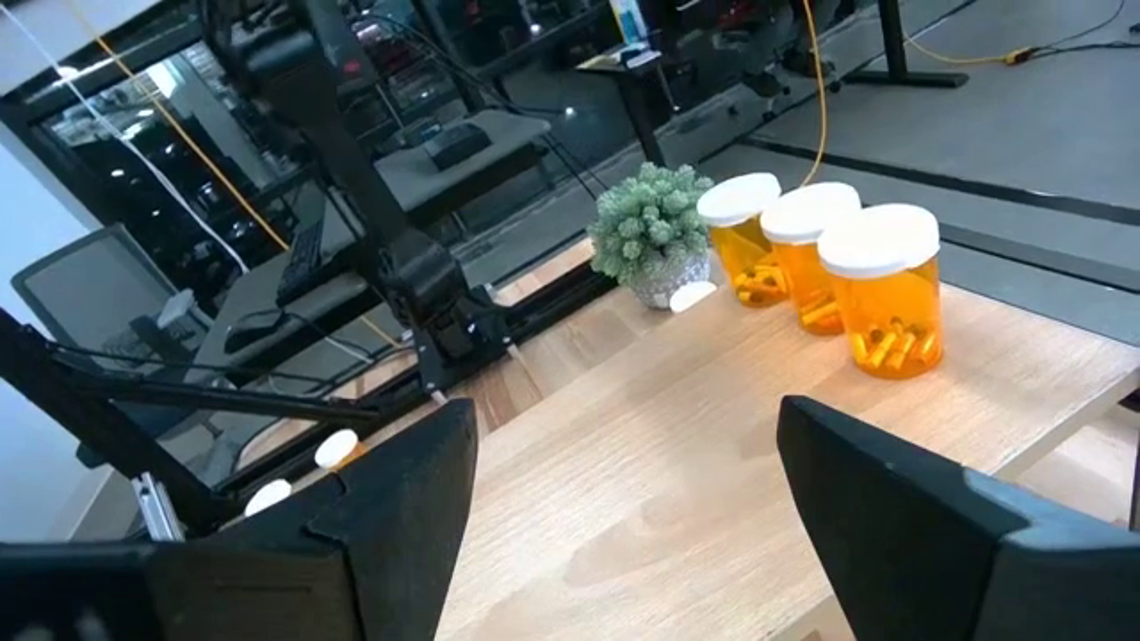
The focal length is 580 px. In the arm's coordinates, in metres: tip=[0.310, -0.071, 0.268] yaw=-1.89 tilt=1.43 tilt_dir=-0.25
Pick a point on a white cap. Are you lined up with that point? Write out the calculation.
White cap: at (809, 207)
Spot straight below the gripper: below the image
Error right in the image ~ 0.083 m
Error up in the image ~ 0.186 m
Image right, in the arm's axes = (cos(yaw), sin(yaw)) = (cos(-1.89), sin(-1.89)) = (-0.314, -0.949)
Image up, in the arm's axes = (-sin(yaw), cos(yaw)) = (0.949, -0.314)
Move = error right * image right + error up * image up = 0.083 * (-0.314, -0.949) + 0.186 * (0.949, -0.314) = (0.150, -0.137) m
Goal = tip + move = (0.310, -0.071) + (0.150, -0.137) = (0.460, -0.208) m
Distance to move = sqrt(0.150**2 + (-0.137)**2) = 0.203 m
Lined up (within 0.02 m)? 0.203 >= 0.02, so no
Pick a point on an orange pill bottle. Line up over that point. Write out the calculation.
Orange pill bottle: at (880, 243)
Spot straight below the gripper: below the image
Error right in the image ~ 0.093 m
Error up in the image ~ 0.133 m
Image right, in the arm's axes = (cos(yaw), sin(yaw)) = (cos(-1.89), sin(-1.89)) = (-0.314, -0.949)
Image up, in the arm's axes = (-sin(yaw), cos(yaw)) = (0.949, -0.314)
Move = error right * image right + error up * image up = 0.093 * (-0.314, -0.949) + 0.133 * (0.949, -0.314) = (0.097, -0.130) m
Goal = tip + move = (0.310, -0.071) + (0.097, -0.130) = (0.407, -0.201) m
Distance to move = sqrt(0.097**2 + (-0.130)**2) = 0.162 m
Lined up to begin with (within 0.02 m)? 0.162 >= 0.02, so no
